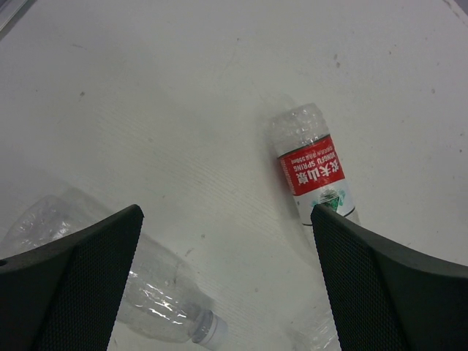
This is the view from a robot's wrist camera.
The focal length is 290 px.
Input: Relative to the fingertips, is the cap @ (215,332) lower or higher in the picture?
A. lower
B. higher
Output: A.
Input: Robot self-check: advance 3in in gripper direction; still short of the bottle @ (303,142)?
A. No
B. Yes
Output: B.
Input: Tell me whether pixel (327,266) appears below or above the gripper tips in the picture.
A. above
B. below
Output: B.
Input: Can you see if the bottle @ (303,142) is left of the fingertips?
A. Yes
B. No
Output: B.
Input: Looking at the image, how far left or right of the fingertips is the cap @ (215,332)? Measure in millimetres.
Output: Left by 15mm.
